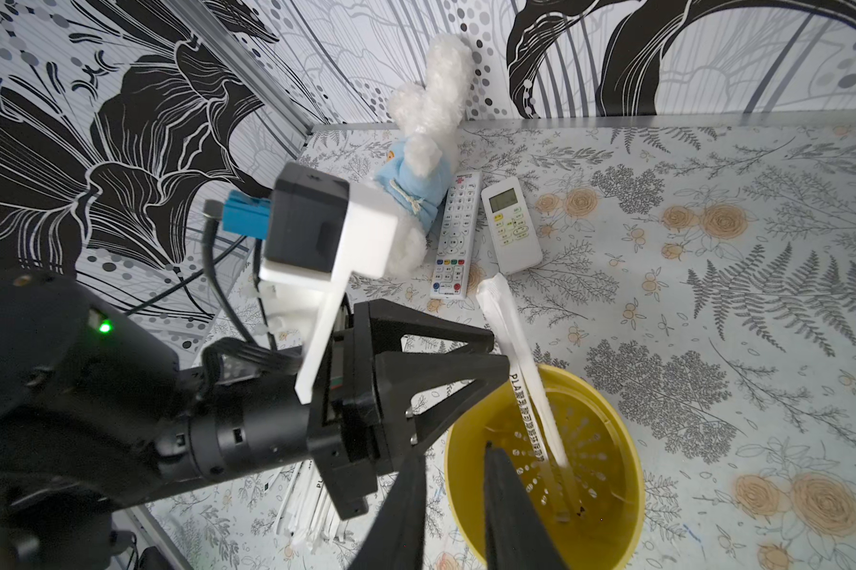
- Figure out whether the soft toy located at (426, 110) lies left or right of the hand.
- Easy: left.
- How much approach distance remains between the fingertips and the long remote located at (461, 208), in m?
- About 0.381 m, forward only.
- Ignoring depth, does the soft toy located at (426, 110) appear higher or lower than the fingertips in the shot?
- In the shot, the soft toy located at (426, 110) appears higher than the fingertips.
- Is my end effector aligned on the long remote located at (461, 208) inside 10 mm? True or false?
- False.
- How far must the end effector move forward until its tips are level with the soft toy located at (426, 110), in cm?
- The soft toy located at (426, 110): 41.2 cm.
